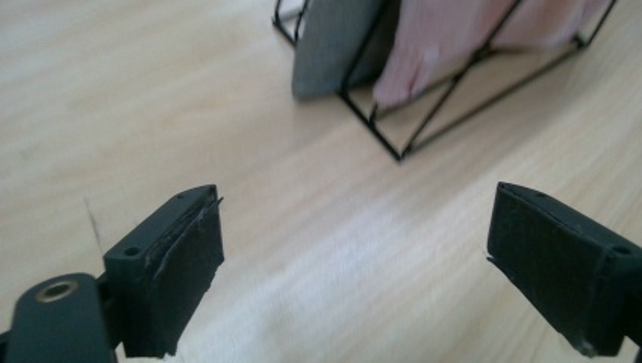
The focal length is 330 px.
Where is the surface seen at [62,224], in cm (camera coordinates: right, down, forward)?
(-14.7, 2.4, 18.5)

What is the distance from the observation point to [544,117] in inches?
8.73

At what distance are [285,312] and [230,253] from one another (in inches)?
1.69

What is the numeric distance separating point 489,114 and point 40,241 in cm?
28.5

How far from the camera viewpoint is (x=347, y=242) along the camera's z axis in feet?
0.591

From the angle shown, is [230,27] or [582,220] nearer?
[582,220]

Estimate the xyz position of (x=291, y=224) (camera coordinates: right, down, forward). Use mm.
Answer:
(-17, 24, 185)

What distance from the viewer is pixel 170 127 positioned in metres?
0.217

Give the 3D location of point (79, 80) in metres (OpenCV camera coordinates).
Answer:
(-0.176, -0.073, 0.237)

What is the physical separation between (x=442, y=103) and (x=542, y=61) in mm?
95

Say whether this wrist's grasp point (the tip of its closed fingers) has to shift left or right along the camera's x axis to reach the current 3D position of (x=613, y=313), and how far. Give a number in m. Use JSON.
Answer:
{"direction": "right", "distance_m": 0.047}

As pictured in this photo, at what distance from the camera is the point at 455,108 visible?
8.89 inches

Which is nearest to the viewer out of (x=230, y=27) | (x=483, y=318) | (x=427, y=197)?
(x=483, y=318)

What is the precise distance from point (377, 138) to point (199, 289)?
0.156 m

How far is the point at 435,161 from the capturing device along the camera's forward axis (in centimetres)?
20.5

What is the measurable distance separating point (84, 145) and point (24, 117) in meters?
0.053

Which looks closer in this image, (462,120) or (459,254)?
(459,254)

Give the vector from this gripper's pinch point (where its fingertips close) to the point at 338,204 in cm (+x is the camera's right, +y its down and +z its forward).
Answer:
(0.0, 0.6, 7.7)

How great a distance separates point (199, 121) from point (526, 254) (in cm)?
20.0

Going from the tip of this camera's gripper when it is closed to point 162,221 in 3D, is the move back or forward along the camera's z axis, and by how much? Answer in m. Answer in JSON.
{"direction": "back", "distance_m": 0.038}

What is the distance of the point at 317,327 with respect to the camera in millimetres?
160

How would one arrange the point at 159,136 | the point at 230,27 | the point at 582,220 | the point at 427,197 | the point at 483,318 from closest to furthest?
the point at 582,220 < the point at 483,318 < the point at 427,197 < the point at 159,136 < the point at 230,27

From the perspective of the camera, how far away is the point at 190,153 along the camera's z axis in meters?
0.207

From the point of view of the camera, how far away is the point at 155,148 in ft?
0.686

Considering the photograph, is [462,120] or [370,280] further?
[462,120]

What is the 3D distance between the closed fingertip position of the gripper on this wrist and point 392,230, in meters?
0.079

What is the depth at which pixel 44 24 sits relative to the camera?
0.267 m
